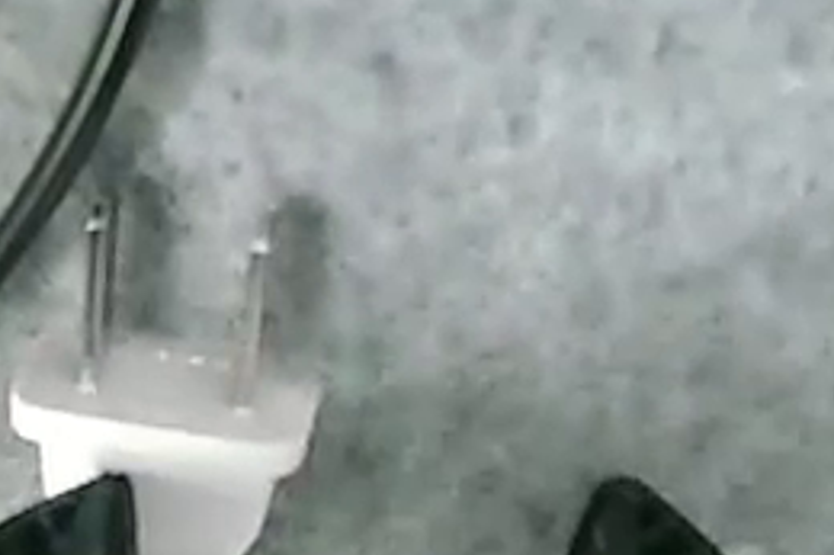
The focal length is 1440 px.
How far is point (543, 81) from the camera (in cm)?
10.7
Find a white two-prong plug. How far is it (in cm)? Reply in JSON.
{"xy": [200, 425], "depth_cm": 11.6}
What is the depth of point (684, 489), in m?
0.124
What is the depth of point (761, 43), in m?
0.105
